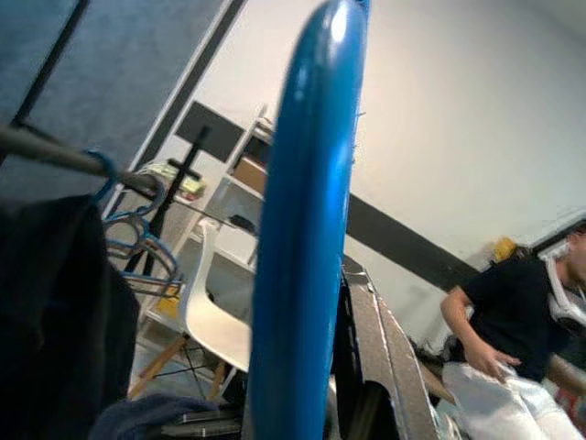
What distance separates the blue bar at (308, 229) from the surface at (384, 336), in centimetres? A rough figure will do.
3
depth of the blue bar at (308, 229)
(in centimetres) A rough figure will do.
6
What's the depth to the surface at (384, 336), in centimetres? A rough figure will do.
7
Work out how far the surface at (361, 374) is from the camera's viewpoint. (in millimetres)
67
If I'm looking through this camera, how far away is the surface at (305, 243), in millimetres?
65
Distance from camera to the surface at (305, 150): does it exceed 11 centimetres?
no
